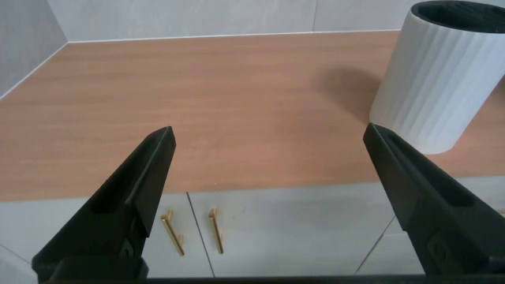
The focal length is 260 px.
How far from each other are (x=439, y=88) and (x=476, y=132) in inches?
8.70

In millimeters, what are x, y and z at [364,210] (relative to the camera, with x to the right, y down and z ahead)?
(217, 124, 493)

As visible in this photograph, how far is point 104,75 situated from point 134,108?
190 millimetres

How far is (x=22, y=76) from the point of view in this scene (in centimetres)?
62.9

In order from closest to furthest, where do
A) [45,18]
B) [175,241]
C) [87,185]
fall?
[87,185], [175,241], [45,18]

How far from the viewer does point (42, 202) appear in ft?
1.321

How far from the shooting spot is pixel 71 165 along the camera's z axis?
1.379ft

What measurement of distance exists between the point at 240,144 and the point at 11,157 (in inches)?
15.58

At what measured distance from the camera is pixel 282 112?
52.7 centimetres

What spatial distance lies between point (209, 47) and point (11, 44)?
48.0 centimetres

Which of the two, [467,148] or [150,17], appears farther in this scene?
[150,17]

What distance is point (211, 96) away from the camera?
1.866 feet

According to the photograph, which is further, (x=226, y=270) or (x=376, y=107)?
(x=226, y=270)

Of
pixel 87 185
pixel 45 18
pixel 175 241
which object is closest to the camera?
pixel 87 185

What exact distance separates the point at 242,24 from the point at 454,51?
2.038 ft

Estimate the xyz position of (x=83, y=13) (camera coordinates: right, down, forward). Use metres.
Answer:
(-0.505, -0.397, 0.755)

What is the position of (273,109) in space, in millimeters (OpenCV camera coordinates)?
(45, -77, 536)

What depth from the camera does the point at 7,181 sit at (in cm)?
39.9

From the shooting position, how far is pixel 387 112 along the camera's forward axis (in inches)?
17.34

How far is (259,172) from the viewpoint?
0.409 metres

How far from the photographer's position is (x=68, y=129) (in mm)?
488

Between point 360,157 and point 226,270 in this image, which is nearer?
point 360,157

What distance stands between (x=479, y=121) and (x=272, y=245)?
513 millimetres
